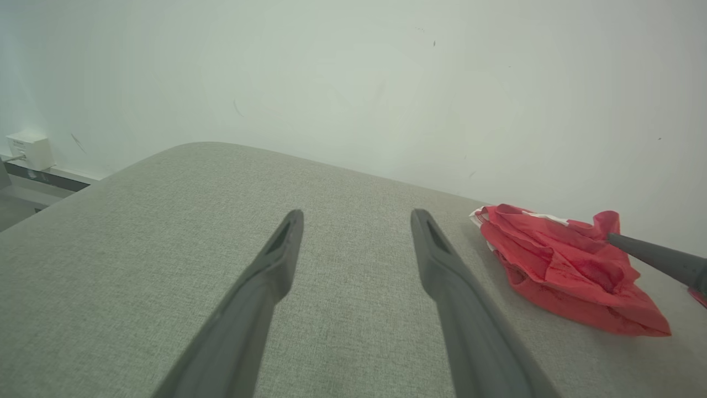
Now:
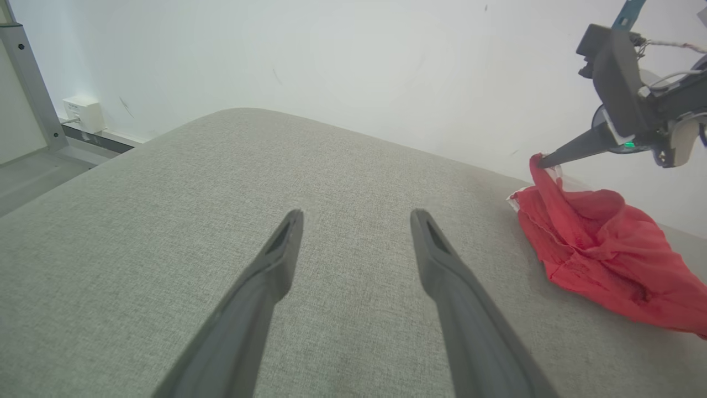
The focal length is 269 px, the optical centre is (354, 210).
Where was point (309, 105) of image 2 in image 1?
[271, 136]
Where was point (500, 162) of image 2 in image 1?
[458, 184]
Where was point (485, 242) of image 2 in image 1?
hidden
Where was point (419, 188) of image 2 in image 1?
[378, 216]
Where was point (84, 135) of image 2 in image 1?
[30, 172]
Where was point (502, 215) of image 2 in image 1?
[457, 238]
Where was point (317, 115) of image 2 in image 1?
[280, 145]
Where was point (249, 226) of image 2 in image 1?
[202, 269]
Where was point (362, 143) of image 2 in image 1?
[323, 174]
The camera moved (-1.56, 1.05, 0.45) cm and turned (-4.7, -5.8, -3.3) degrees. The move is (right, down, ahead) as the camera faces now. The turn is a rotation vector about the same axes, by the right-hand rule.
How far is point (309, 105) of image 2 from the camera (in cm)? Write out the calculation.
Match in image 1: (271, 136)
Lens distortion: small
Corrected for the turn = (271, 136) rotated by (4.7, 5.8, 3.3) degrees = (303, 110)
Parallax in x = 303 - 309 = -6 px, too small to triangulate
Estimated depth ≈ 64.1 cm
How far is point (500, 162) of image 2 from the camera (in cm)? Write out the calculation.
Match in image 1: (458, 184)
Lens distortion: small
Corrected for the turn = (458, 184) rotated by (4.7, 5.8, 3.3) degrees = (494, 167)
Parallax in x = 494 - 500 = -6 px, too small to triangulate
Estimated depth ≈ 62.4 cm
